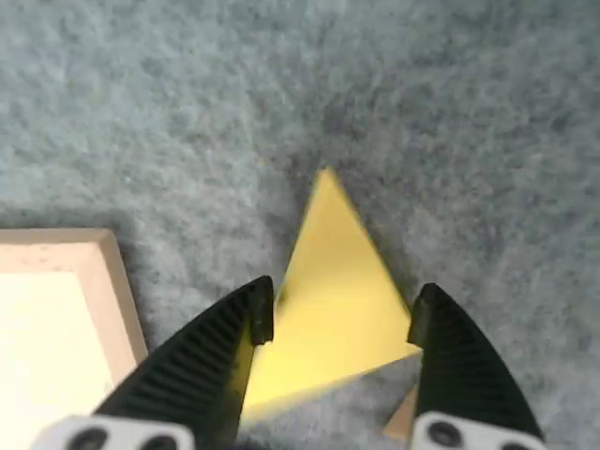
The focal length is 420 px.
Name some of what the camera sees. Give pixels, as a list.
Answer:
- yellow triangle [328,244]

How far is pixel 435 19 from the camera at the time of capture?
97 mm

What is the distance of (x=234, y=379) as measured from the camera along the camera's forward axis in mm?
92

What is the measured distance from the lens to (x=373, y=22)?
3.84 inches

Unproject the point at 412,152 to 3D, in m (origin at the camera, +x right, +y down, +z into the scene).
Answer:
(0.027, -0.019, 0.112)

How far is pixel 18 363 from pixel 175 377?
0.098 metres

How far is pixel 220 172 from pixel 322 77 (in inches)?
1.44

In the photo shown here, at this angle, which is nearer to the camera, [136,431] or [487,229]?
[136,431]

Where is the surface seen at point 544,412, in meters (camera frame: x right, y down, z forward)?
(0.086, 0.068, 0.155)

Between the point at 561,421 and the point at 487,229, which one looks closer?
the point at 487,229

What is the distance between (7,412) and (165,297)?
0.089 m

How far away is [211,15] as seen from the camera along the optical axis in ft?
0.320

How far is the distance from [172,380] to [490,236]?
0.093 m

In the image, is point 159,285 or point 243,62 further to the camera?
point 159,285

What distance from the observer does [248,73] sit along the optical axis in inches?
4.07

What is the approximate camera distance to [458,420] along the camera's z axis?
0.075 meters

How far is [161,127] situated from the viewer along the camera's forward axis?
4.33 inches

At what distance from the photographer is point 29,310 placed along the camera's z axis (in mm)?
136
